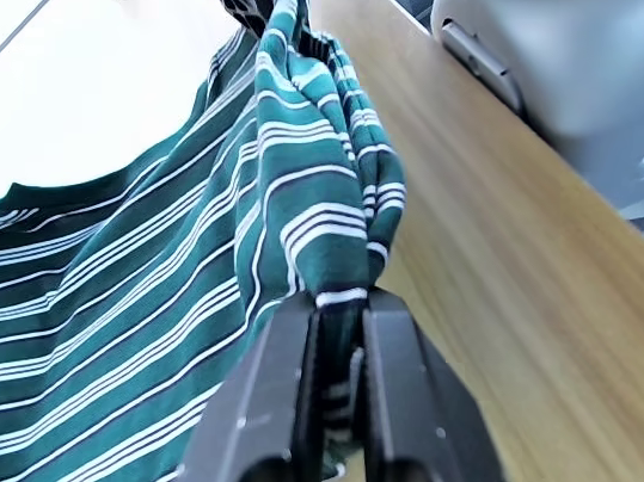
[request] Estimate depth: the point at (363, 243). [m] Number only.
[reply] 0.084
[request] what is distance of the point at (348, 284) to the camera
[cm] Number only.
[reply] 7.9
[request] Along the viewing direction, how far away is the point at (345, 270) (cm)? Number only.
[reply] 8.1
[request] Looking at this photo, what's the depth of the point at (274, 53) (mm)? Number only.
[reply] 129
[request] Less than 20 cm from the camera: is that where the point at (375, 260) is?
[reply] yes
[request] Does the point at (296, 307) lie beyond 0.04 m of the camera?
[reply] yes
